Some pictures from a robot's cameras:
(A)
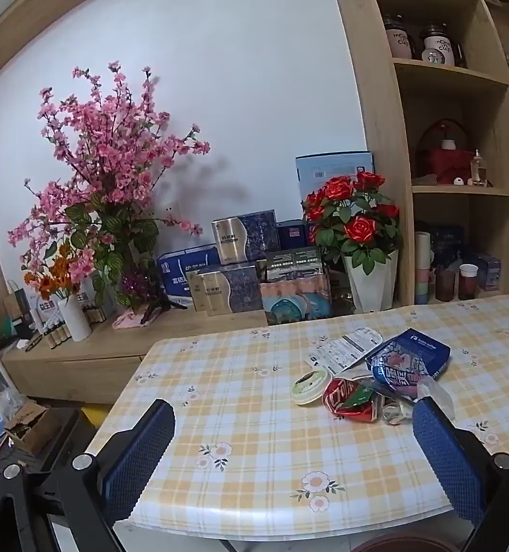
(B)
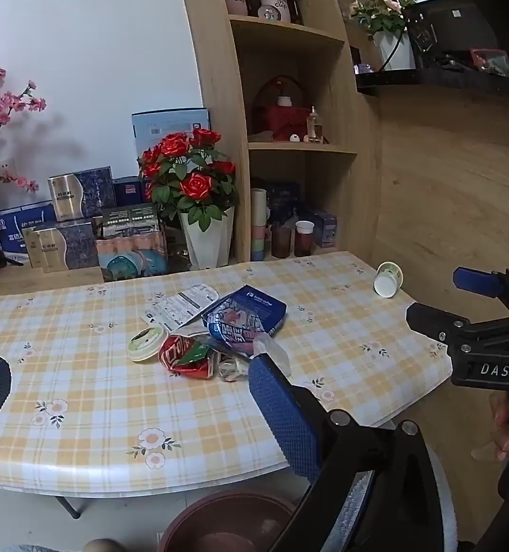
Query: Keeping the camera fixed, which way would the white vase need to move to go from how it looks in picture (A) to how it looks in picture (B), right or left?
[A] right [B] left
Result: [B] left
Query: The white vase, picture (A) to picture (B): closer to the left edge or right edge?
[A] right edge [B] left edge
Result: [B] left edge
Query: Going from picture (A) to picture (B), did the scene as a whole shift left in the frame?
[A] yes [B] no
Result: [A] yes
